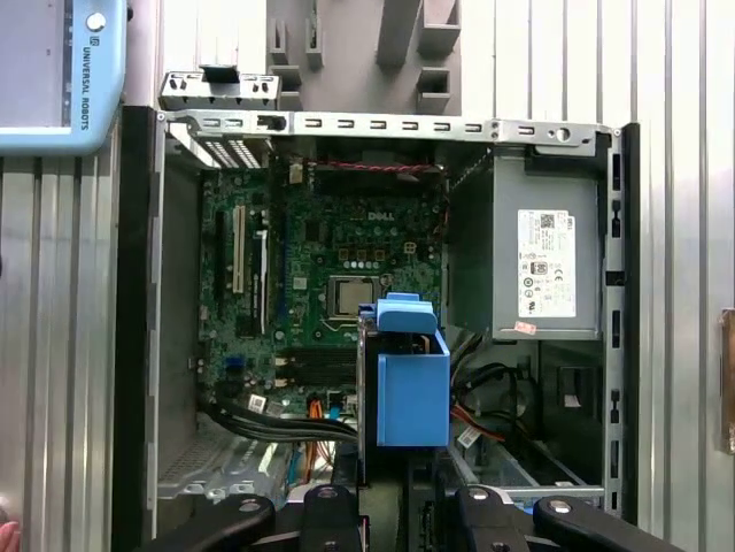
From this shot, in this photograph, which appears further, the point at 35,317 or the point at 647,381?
the point at 647,381

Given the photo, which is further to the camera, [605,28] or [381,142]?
[605,28]

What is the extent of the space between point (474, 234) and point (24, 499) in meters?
0.518

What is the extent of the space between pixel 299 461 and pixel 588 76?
0.502m

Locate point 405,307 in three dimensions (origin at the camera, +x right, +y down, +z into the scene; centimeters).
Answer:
(1.1, 0.8, 13.4)

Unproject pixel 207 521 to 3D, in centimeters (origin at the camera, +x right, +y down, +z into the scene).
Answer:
(-3.4, 5.1, 9.6)

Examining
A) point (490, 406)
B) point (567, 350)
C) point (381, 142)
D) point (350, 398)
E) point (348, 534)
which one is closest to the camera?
point (348, 534)

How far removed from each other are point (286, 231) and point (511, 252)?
228 millimetres

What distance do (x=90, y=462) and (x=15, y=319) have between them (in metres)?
0.166

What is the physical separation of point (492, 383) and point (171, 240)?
342 mm

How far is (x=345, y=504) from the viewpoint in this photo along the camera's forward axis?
0.335 ft

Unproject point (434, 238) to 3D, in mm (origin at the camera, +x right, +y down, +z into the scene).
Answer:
(69, -44, 468)

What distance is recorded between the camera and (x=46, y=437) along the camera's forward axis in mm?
461

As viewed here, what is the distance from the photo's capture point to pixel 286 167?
0.441m

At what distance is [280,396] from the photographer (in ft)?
1.484

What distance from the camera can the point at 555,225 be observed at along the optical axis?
1.080 feet

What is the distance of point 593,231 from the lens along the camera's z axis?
33.0cm

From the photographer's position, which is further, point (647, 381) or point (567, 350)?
point (647, 381)

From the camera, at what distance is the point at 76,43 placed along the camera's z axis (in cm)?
42.9

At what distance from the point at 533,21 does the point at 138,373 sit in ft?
1.712

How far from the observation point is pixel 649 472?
1.613 ft

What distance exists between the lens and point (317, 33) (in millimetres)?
453

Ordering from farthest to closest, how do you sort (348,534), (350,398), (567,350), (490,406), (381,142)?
1. (490,406)
2. (350,398)
3. (567,350)
4. (381,142)
5. (348,534)
